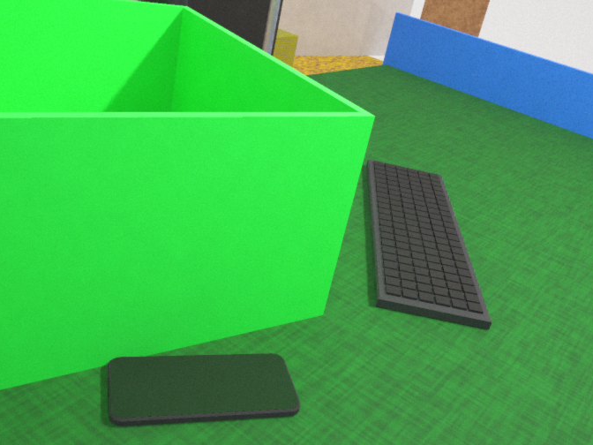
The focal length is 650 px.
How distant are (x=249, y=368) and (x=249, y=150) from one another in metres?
0.19

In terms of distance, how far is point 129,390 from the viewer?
0.52 m

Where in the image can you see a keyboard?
(420, 248)

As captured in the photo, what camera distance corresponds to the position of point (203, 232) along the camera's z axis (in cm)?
54.2

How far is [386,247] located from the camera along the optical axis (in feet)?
2.66

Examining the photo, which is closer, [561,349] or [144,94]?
[561,349]

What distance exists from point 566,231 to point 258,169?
67.1cm

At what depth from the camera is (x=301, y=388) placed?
1.881ft

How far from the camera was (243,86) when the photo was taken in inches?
29.44

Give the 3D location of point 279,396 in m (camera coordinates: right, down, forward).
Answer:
(-0.014, 0.146, 0.547)

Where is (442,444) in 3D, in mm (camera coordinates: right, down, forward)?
(123, 187, 545)

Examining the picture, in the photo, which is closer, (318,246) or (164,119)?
(164,119)

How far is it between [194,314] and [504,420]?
297 millimetres

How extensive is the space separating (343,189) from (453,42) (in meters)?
1.30

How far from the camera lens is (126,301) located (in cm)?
53.3

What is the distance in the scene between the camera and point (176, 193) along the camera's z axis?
0.51 metres

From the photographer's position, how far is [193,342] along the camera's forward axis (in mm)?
597

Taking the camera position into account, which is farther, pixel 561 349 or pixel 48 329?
pixel 561 349

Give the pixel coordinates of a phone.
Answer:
(198,388)
